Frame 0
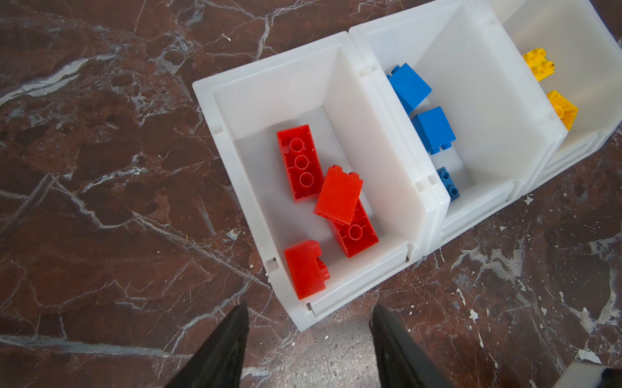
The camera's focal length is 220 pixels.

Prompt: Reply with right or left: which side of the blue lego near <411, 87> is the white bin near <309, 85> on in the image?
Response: Left.

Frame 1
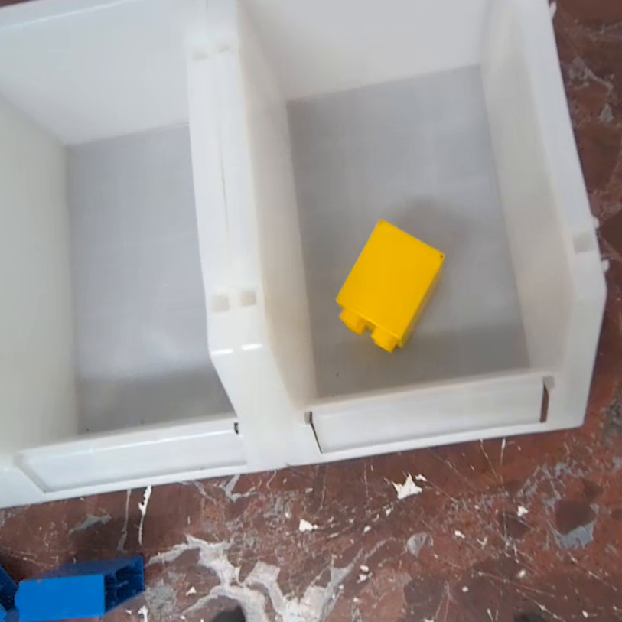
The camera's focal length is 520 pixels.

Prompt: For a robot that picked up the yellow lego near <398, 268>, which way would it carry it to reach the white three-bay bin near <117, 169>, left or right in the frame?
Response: Left.

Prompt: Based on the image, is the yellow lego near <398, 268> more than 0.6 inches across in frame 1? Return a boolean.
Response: True

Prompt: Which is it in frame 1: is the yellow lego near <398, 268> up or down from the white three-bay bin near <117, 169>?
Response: Down.

